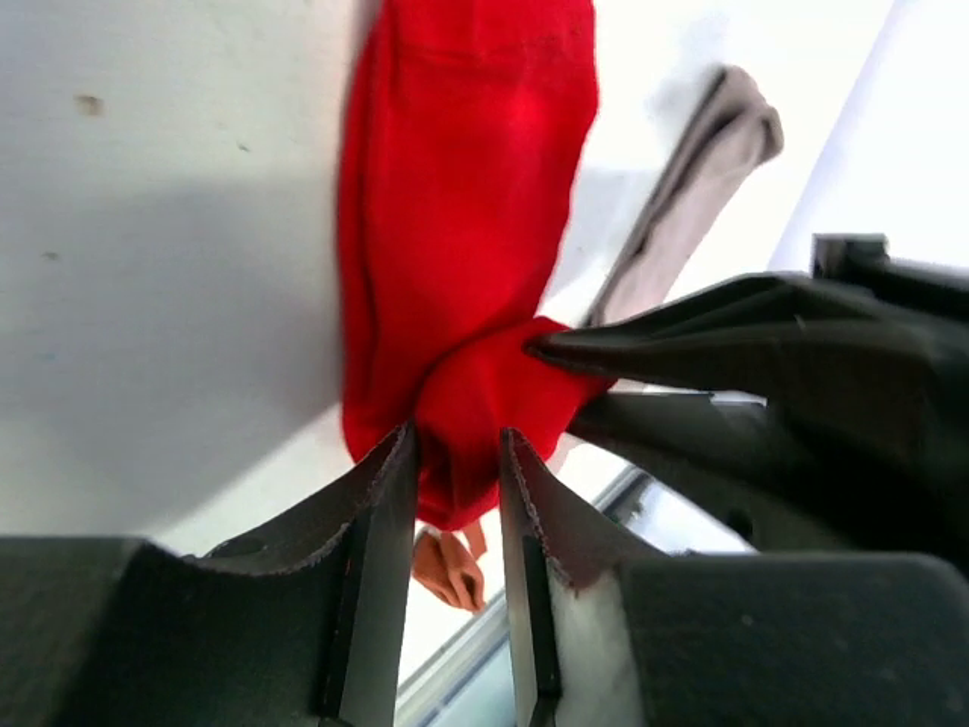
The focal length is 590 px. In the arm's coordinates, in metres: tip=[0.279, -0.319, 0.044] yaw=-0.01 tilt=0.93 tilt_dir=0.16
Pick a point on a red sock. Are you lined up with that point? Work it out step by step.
Red sock: pixel (473, 102)
Going straight down, the gripper lands at: (441, 427)
Error right in the image ≈ 0.035 m
Error up in the image ≈ 0.068 m
Image right, in the arm's axes = (cos(yaw), sin(yaw)) = (cos(-0.01), sin(-0.01)) = (1.000, -0.010)
Image up, in the arm's axes = (-sin(yaw), cos(yaw)) = (0.010, 1.000)
Move = error right × image right + error up × image up = 0.035 × (1.000, -0.010) + 0.068 × (0.010, 1.000) = (0.036, 0.068) m
Target = tip + move = (0.279, -0.319) + (0.036, 0.068) = (0.315, -0.251) m
Length of the move = √(0.036² + 0.068²) = 0.077 m
Lined up (within 0.02 m)? 0.077 ≥ 0.02, so no
